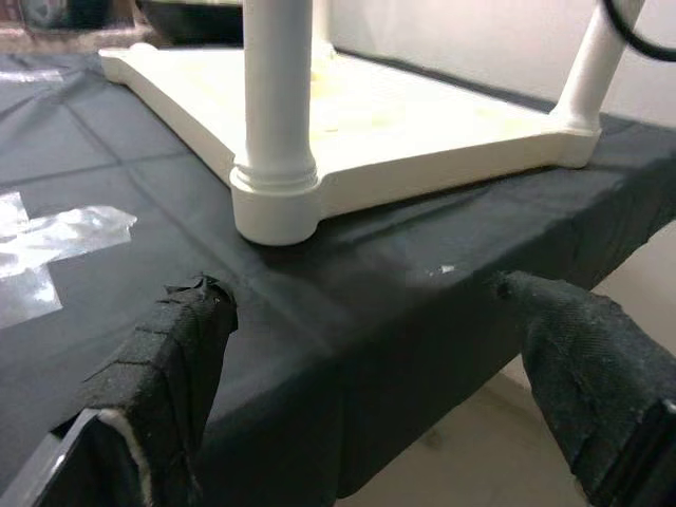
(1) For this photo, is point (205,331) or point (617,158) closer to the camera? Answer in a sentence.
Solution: That's point (205,331).
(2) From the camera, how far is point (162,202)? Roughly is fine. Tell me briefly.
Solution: 0.31 meters or so.
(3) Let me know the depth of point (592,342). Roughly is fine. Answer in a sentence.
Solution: I'd estimate 0.07 meters.
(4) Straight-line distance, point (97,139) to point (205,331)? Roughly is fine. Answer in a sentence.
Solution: It's about 0.40 meters.
